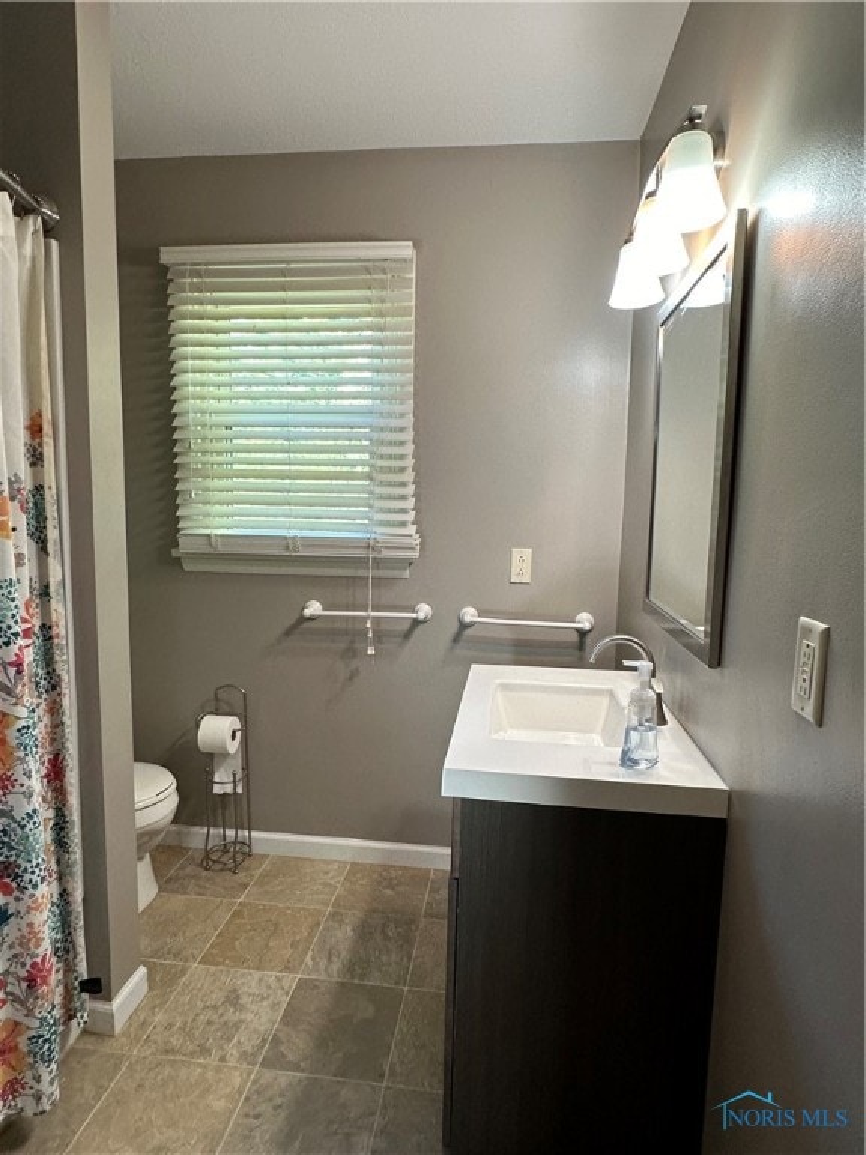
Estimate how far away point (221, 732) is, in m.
2.316
